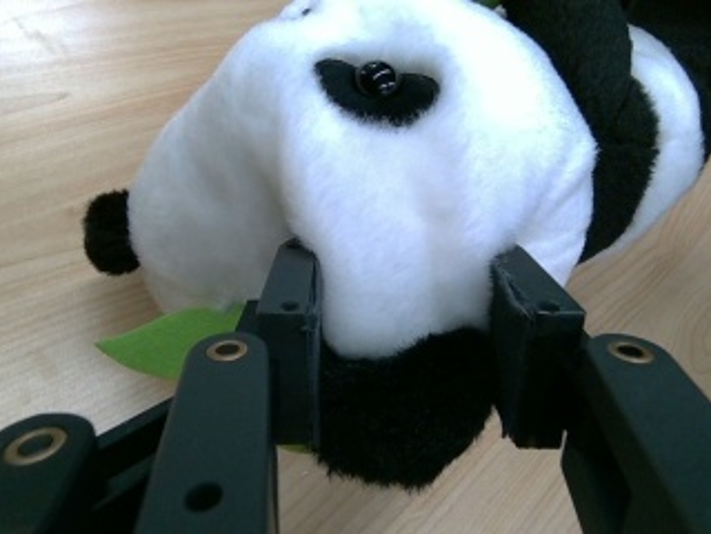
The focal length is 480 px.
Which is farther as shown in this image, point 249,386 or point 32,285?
point 32,285

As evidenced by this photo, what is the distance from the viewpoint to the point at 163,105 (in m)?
0.227

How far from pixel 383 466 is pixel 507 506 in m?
0.132

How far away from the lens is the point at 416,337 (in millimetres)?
98

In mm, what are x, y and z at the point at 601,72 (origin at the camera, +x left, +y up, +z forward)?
(-63, 50, 123)

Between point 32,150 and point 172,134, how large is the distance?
0.116m

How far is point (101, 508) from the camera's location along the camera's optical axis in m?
0.059

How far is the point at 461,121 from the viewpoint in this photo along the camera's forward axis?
106mm

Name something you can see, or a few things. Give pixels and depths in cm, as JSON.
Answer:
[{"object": "panda", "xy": [412, 167], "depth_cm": 10.8}, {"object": "green felt leaf", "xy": [161, 339], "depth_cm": 13.6}]

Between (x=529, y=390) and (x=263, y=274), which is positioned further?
(x=263, y=274)

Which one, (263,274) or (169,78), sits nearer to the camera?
(263,274)

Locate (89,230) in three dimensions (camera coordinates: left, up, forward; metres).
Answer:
(0.082, 0.011, 0.148)

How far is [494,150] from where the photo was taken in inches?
4.16

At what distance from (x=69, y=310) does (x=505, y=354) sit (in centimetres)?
15.0

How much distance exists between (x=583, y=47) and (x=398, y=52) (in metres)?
0.050

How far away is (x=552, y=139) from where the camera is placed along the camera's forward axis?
0.109 m

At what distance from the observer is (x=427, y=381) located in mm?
95

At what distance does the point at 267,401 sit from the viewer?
62 millimetres
